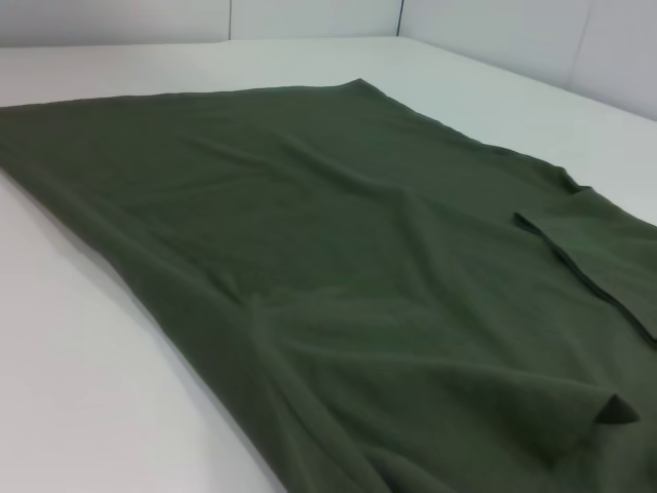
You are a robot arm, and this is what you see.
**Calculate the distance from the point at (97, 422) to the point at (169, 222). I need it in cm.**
20.5

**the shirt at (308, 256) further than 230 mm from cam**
yes

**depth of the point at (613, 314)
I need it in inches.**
16.5

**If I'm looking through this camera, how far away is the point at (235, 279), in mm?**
407

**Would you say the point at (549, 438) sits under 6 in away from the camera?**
no

